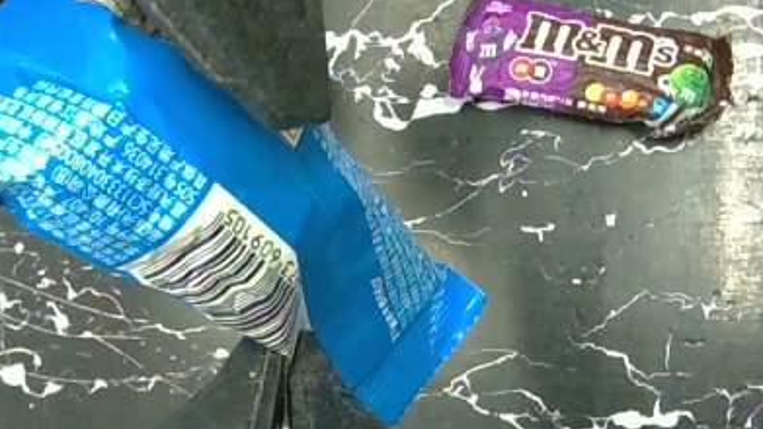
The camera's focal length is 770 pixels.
Input: Give your best guess for how wide the purple-brown packet at [525, 51] is.
A) 4.8 cm
B) 7.3 cm
C) 3.2 cm
Output: A) 4.8 cm
Input: Tell me the distance from the camera to the purple-brown packet at [525, 51].
A) 17.6 cm
B) 36.9 cm
Output: B) 36.9 cm
Input: What's the real length of the purple-brown packet at [525, 51], longest dimension?
A) 12.9 cm
B) 34.5 cm
C) 21.1 cm
D) 56.3 cm
Output: A) 12.9 cm
